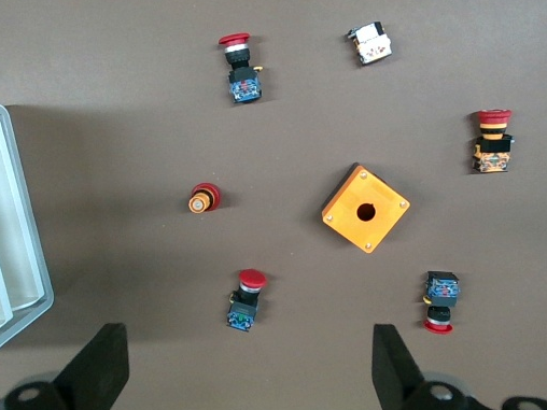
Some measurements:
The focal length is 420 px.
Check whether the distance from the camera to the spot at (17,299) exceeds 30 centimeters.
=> yes
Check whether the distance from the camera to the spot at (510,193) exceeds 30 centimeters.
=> yes
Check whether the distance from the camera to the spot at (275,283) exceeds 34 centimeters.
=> yes
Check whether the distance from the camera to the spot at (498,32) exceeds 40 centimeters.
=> yes
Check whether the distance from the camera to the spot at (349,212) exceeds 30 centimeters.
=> yes
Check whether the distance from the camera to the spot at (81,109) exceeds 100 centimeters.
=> no
